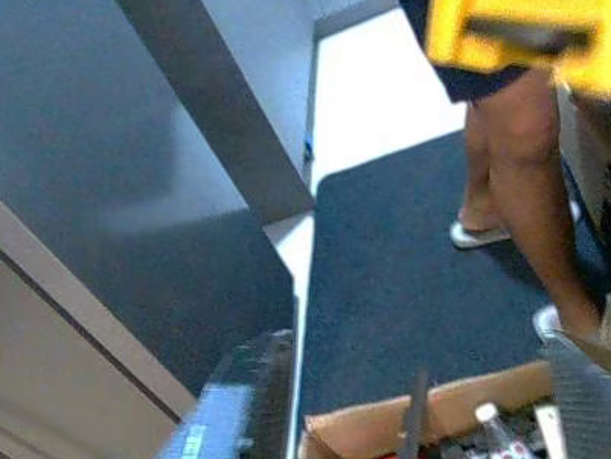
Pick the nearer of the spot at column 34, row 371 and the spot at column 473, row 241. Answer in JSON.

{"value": "spot at column 34, row 371"}

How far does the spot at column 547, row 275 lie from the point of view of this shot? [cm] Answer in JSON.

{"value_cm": 93.9}

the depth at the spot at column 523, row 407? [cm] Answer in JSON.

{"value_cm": 87.4}

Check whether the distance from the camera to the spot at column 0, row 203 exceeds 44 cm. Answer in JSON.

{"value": true}

